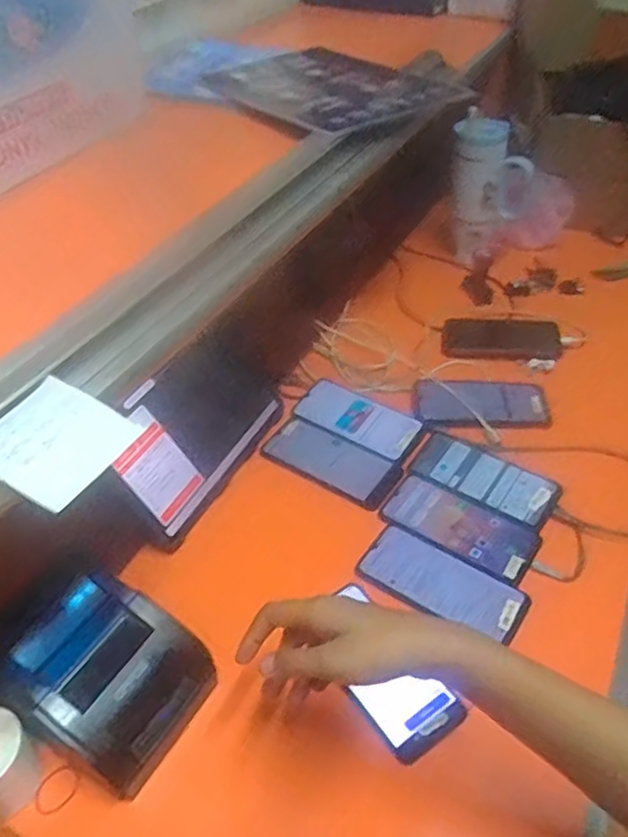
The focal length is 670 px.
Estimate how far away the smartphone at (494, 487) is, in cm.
78.5
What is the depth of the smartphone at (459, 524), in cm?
73.7
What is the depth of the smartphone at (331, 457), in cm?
81.1
